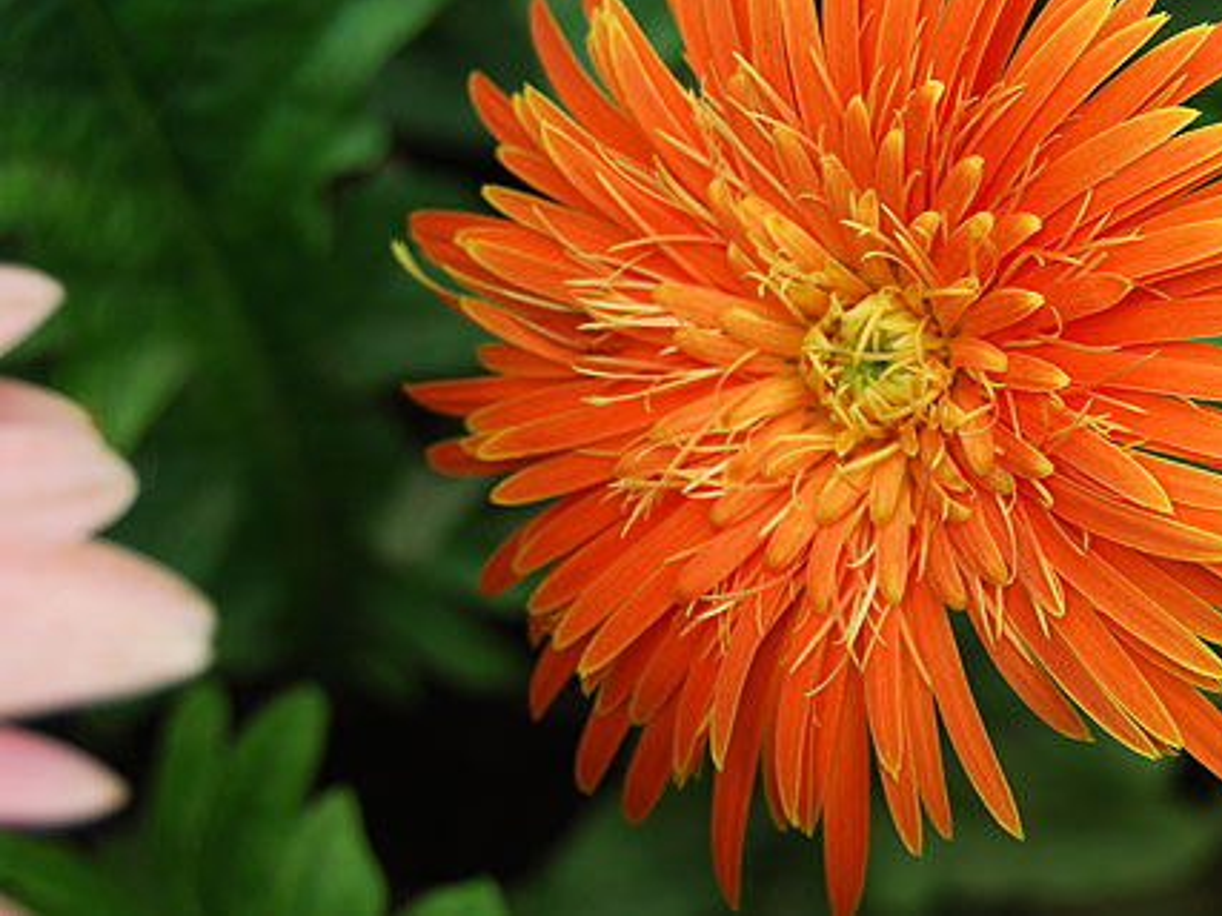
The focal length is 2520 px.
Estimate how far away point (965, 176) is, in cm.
21.4
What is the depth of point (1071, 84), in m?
0.21
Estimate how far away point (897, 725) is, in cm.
21.2
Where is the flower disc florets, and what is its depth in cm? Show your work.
Location: (877, 364)
Edge pixels: (817, 324), (945, 410)
Size in the image = sqrt((945 - 817)^2 + (410 - 324)^2) = 154 px
Actual size ≈ 1.4 cm
Distance from the camera = focal length * actual size / size in the image = 2520 * 1.4 / 154 = 22.9 cm
